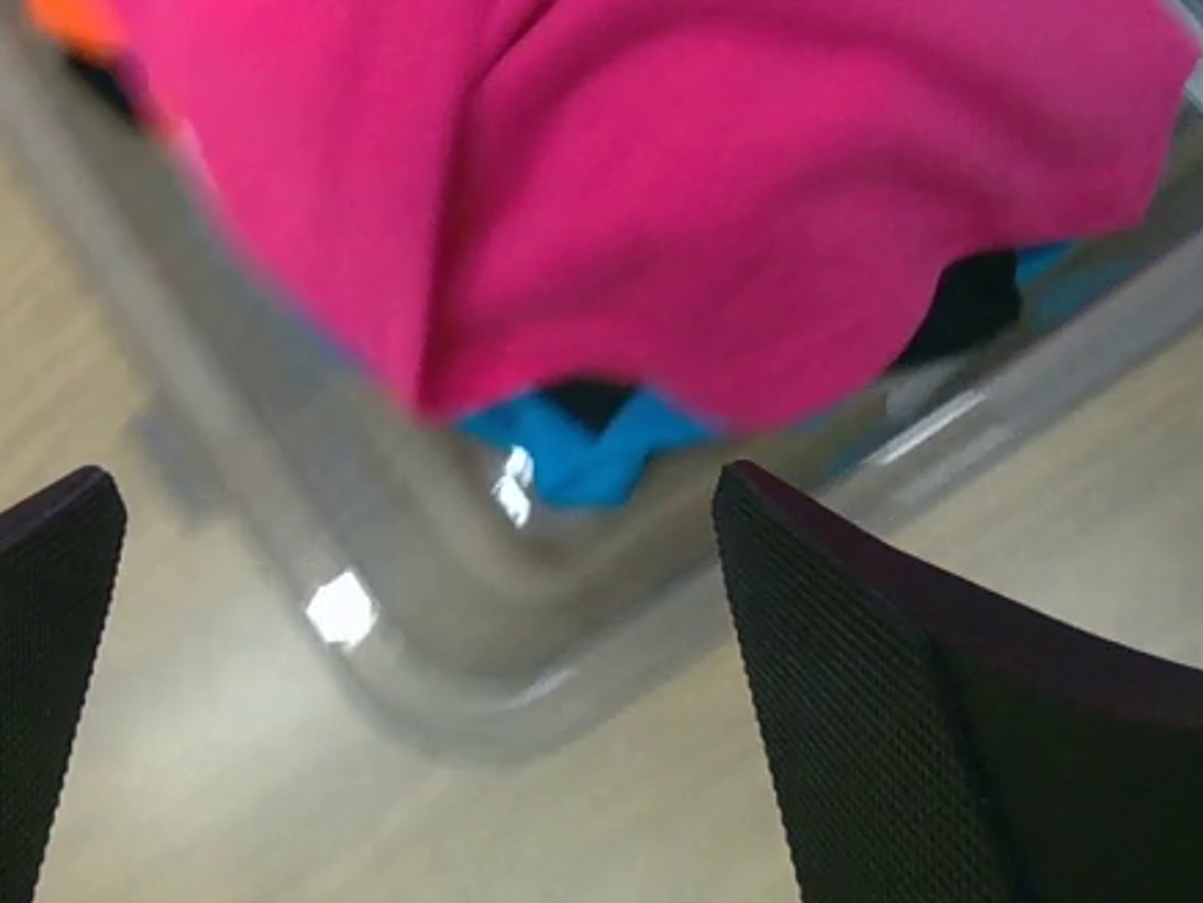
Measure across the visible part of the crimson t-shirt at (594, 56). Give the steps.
Actual size ≈ 20.6 cm
Endpoints: (133, 56), (1193, 56)
Size in the image = 1193 - 133 = 1060 px
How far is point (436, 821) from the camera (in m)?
0.342
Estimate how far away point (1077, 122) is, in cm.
20.4
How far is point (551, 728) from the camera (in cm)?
25.3
